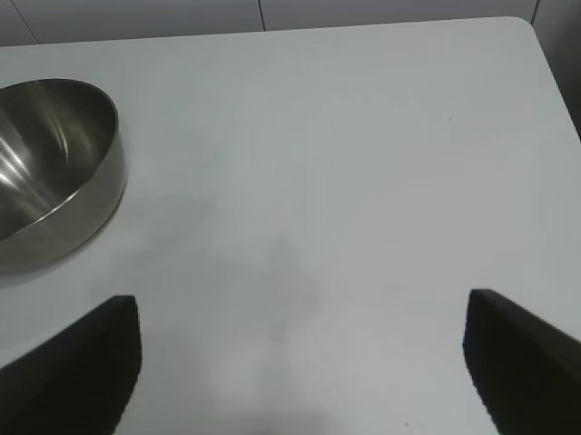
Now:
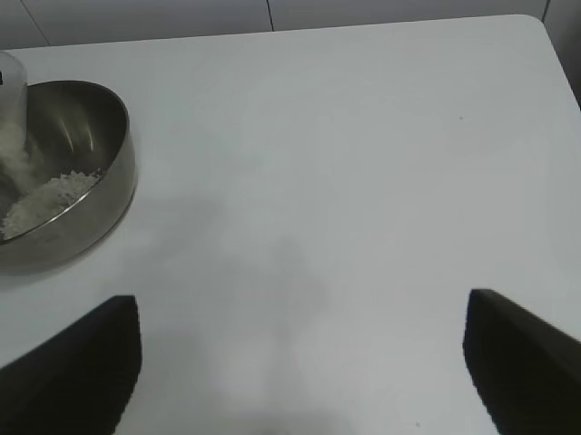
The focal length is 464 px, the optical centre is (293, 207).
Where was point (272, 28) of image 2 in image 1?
[264, 27]
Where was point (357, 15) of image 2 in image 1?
[348, 15]
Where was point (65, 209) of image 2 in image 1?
[53, 209]
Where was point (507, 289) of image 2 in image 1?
[499, 287]
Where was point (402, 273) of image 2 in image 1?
[394, 271]
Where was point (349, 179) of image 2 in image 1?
[341, 178]
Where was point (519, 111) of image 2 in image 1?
[510, 109]
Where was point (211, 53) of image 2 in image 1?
[202, 52]
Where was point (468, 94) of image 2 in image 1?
[459, 93]
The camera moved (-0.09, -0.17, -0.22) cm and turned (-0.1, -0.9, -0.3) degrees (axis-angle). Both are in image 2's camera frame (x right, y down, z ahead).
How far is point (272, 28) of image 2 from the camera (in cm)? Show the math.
Match in image 1: (264, 27)
Lens distortion: small
Corrected for the turn = (264, 27) rotated by (0.1, 0.9, 0.3) degrees = (272, 26)
Disparity in y = 26 − 28 = -2 px, too small to triangulate
Estimated depth ≈ 71.2 cm
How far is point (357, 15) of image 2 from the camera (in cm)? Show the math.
Match in image 1: (348, 15)
Lens distortion: small
Corrected for the turn = (348, 15) rotated by (0.1, 0.9, 0.3) degrees = (356, 14)
Disparity in x = 356 − 357 = -1 px, too small to triangulate
Estimated depth ≈ 68.7 cm
